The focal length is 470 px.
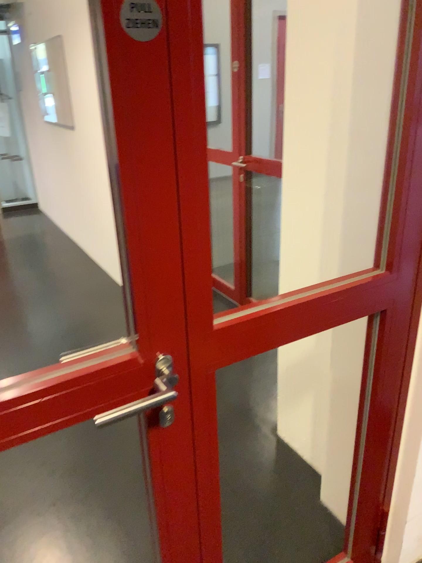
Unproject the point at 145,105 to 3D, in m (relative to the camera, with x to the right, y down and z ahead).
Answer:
(-0.09, -0.25, 0.68)

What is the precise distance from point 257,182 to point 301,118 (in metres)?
1.54

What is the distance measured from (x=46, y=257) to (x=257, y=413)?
3046mm

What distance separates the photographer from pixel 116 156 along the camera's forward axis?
0.69 m

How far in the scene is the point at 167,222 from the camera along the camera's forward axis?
2.49ft

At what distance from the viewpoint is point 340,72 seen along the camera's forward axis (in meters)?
1.34

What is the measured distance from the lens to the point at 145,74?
26.3 inches

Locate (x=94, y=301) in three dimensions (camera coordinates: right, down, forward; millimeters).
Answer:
(-891, 200, 3605)

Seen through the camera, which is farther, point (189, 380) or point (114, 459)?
point (114, 459)

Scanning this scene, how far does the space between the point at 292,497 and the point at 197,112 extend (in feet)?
5.34

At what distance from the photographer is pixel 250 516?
1.77m

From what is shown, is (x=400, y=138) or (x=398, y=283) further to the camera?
(x=398, y=283)

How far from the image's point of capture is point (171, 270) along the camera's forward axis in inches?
31.4

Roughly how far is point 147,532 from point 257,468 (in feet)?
1.74

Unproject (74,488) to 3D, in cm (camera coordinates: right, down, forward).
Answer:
(-56, 88, 194)

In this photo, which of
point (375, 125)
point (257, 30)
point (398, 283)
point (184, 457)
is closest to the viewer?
point (184, 457)

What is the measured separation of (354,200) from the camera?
4.49 ft

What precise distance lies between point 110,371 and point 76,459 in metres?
1.51

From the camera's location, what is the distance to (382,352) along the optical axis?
3.96 feet

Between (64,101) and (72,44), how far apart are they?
469 mm

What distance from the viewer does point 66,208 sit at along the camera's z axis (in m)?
4.68

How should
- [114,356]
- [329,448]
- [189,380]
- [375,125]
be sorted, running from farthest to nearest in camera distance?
[329,448], [375,125], [189,380], [114,356]

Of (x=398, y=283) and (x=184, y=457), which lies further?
(x=398, y=283)
